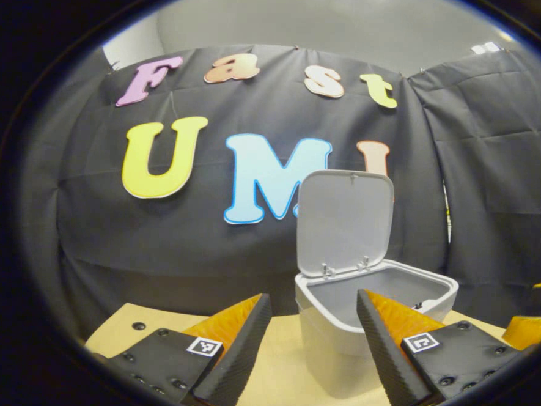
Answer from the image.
<question>Depth reading at the bin at [342, 344]?
A: 15.1 cm
B: 21.7 cm</question>
<answer>A</answer>
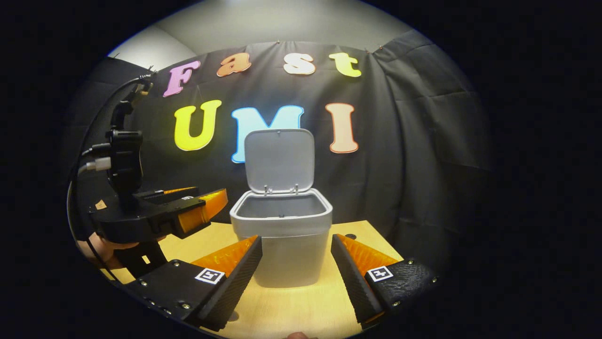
<question>Depth reading at the grey garbage bin at [281, 245]?
A: 24.5 cm
B: 5.1 cm
C: 2.3 cm
D: 11.2 cm</question>
<answer>A</answer>
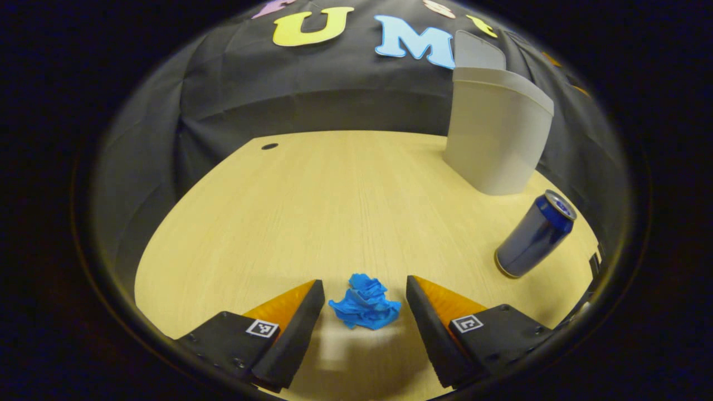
<question>Depth reading at the table at [312, 211]?
A: 23.5 cm
B: 15.3 cm
C: 35.9 cm</question>
<answer>A</answer>
